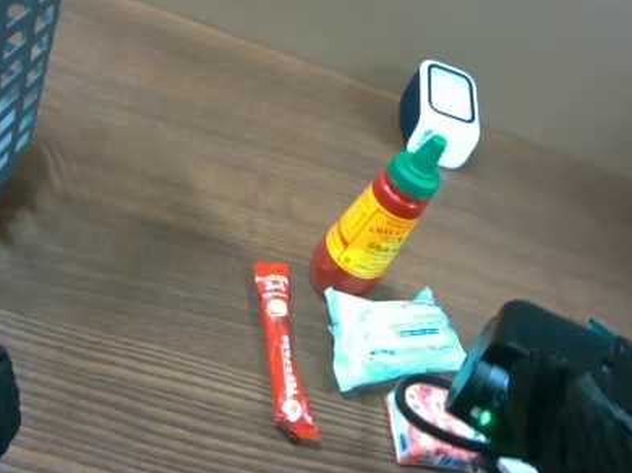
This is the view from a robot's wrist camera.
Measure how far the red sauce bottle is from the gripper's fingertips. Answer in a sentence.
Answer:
That's about 344 millimeters.
